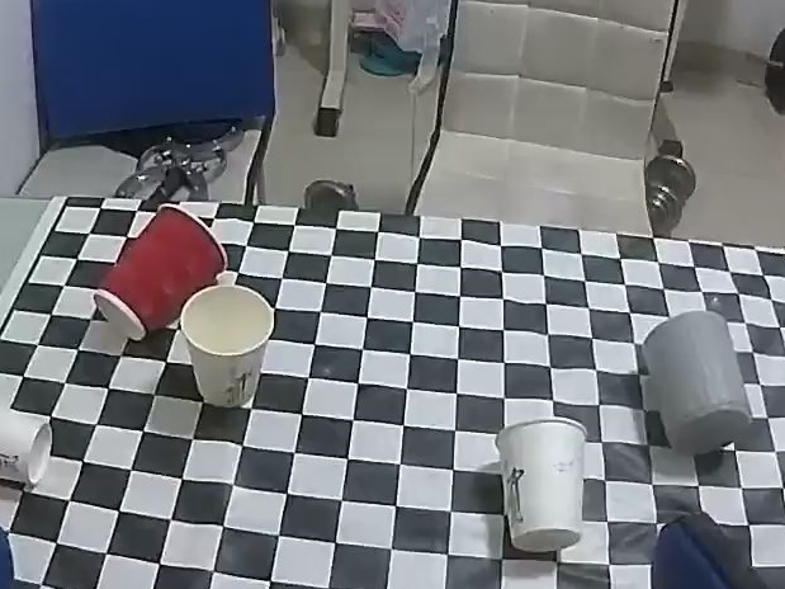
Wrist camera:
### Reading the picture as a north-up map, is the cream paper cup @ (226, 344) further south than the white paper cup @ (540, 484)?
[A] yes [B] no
B

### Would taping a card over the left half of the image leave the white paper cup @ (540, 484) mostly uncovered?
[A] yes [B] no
A

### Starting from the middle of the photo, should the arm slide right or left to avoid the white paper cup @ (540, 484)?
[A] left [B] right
A

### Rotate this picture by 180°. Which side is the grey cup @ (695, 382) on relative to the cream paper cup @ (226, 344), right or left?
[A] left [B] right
A

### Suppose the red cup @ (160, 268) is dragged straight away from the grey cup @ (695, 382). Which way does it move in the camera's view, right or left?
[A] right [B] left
B

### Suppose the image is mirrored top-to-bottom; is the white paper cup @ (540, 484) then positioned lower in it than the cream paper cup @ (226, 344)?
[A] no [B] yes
A

